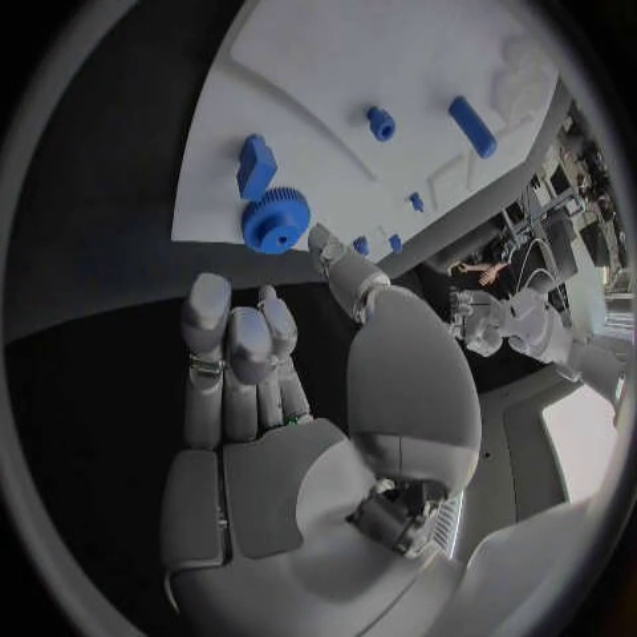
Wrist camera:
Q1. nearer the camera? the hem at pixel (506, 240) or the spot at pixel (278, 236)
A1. Can't see any hem.

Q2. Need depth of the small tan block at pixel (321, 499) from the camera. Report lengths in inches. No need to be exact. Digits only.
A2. Not in view.

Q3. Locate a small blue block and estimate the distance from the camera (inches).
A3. (256, 163), 3 in

